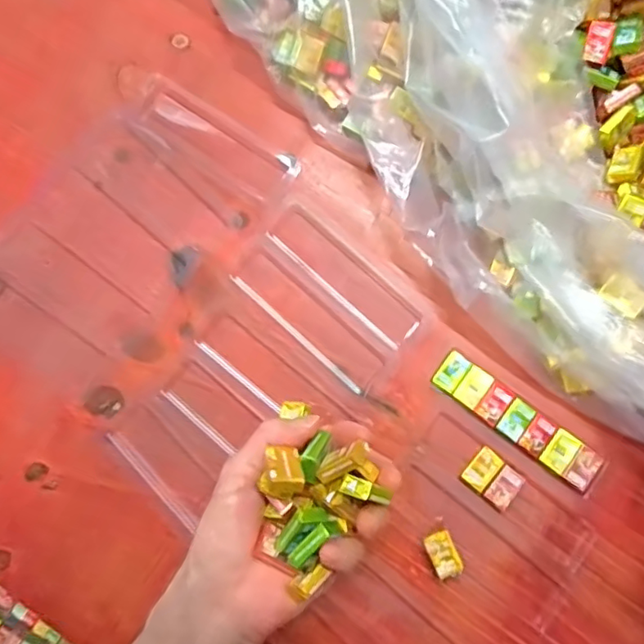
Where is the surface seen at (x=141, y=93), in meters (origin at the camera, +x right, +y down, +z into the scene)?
(-0.136, -0.177, 0.421)

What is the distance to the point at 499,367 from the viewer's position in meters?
0.364

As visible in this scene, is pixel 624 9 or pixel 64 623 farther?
pixel 64 623

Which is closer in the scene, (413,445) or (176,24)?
(413,445)

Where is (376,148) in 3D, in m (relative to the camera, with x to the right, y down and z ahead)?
(0.037, -0.115, 0.350)

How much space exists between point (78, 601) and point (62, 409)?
121 mm

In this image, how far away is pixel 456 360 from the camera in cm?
36.4

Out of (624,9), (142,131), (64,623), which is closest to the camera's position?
(624,9)

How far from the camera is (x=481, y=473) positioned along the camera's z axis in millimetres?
354

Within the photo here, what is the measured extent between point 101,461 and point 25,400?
70mm

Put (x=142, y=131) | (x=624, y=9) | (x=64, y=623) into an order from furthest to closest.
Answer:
(x=142, y=131) > (x=64, y=623) > (x=624, y=9)

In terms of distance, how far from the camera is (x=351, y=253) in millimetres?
390

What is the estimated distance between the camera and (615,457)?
0.349 metres

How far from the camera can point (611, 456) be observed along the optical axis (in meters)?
0.349

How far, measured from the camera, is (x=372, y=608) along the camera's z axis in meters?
0.356

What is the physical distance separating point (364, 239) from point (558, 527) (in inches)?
8.98

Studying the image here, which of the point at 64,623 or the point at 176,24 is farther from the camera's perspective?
the point at 176,24

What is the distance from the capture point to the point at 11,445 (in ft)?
1.295

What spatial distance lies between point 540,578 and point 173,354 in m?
0.278

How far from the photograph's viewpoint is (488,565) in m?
0.353

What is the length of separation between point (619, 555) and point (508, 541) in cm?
6.9

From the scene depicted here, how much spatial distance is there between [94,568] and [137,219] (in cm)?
23.5

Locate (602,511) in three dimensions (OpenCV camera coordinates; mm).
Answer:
(180, 118, 346)
